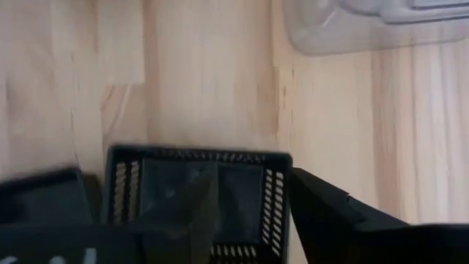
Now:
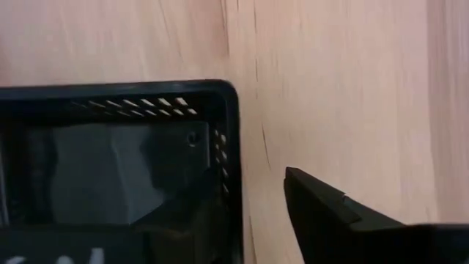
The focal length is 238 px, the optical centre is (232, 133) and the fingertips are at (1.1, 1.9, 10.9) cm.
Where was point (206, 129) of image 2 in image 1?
[261, 169]
